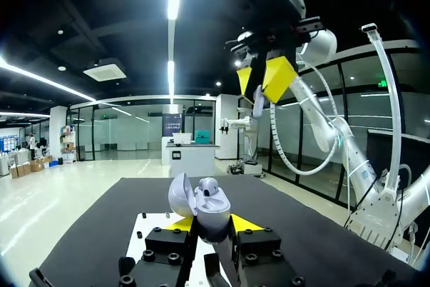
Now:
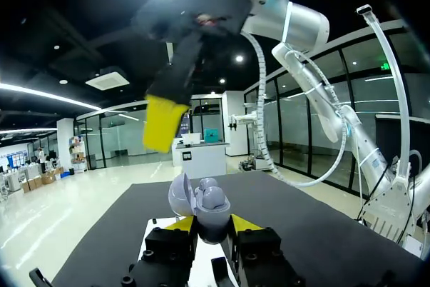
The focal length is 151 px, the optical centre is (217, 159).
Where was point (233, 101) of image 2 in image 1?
[227, 104]
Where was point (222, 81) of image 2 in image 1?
[218, 83]
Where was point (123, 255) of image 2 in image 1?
[110, 247]
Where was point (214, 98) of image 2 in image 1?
[208, 100]
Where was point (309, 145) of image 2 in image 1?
[298, 154]
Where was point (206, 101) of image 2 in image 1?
[200, 103]
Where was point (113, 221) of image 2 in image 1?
[102, 213]
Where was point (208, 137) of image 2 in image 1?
[199, 138]
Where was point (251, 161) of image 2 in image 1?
[239, 166]
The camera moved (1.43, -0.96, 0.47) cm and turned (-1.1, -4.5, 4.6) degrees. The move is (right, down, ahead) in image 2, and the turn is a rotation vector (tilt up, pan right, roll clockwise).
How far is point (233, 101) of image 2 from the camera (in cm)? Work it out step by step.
Same point in image 1: (227, 104)
Lens distortion: small
Corrected for the turn = (227, 104) rotated by (1.1, 4.5, -4.6) degrees = (234, 99)
Parallax in y = 99 - 101 = -2 px, too small to triangulate
Depth by eye ~ 460.2 cm
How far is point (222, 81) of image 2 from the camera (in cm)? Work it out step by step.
Same point in image 1: (218, 83)
Lens distortion: too large to triangulate
Depth by eye ~ 393.5 cm
